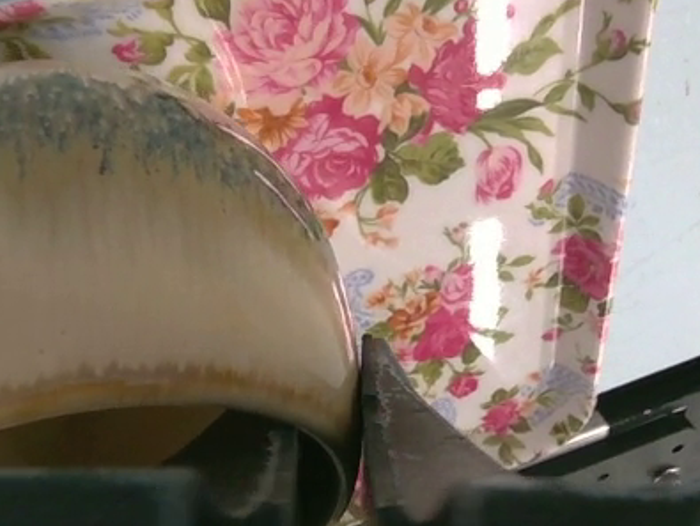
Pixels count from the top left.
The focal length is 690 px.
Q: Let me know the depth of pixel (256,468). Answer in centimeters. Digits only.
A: 7.9
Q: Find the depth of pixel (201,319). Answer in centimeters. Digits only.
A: 8.5
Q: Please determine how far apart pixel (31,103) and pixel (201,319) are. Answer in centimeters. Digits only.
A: 3.8
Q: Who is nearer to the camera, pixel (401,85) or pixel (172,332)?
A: pixel (172,332)
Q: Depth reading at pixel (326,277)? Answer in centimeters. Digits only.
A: 11.2
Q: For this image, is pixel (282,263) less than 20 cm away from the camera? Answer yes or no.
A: yes
